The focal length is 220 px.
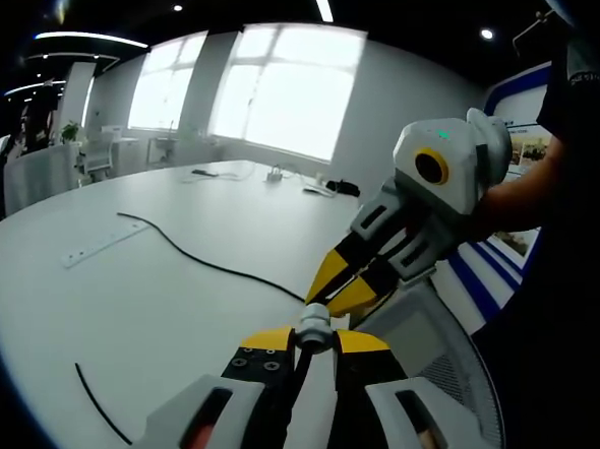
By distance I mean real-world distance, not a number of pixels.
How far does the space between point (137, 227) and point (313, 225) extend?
64.2 cm

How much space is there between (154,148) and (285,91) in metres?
2.188

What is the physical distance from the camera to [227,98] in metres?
2.565

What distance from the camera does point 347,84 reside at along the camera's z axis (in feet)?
6.738

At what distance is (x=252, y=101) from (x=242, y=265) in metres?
2.675

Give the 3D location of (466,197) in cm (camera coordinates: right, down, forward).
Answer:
(11.0, -1.9, 11.2)

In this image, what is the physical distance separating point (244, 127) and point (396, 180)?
285.9 cm

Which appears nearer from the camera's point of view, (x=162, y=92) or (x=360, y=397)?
(x=360, y=397)

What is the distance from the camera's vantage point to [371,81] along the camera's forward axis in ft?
6.269

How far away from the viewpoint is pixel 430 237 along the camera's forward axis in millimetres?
147

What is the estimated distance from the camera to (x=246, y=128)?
2606mm

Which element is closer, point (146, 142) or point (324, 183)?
point (324, 183)

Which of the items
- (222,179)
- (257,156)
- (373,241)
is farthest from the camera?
(257,156)

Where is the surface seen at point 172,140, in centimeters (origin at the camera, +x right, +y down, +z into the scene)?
(-192.0, -126.4, 263.9)

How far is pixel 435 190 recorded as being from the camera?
134mm

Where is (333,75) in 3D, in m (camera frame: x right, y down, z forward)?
(0.357, -1.757, 2.068)

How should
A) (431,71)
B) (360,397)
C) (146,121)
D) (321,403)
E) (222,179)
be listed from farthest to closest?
(146,121) → (431,71) → (222,179) → (321,403) → (360,397)

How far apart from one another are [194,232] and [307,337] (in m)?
0.562

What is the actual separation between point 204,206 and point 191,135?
275.6 centimetres

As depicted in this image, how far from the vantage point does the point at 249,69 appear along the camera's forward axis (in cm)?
234.7

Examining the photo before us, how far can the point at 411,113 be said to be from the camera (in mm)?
1875

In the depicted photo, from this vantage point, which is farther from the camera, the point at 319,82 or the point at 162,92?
the point at 162,92

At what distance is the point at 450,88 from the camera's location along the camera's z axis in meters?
1.614
